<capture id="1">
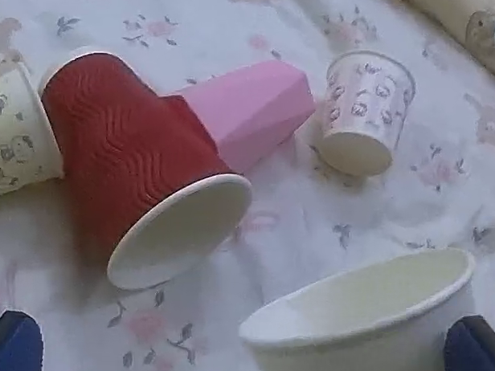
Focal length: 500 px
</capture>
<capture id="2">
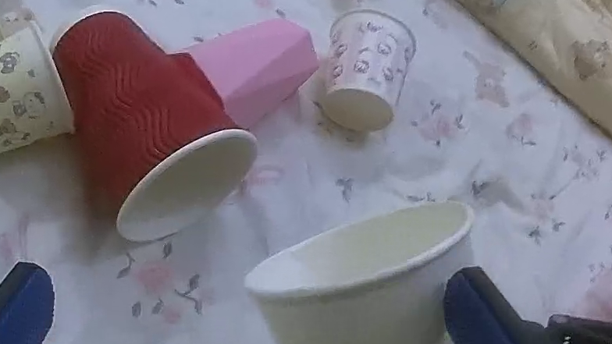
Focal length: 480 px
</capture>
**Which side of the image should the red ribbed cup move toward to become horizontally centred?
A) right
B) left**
A) right

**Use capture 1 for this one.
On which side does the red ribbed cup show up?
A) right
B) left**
B) left

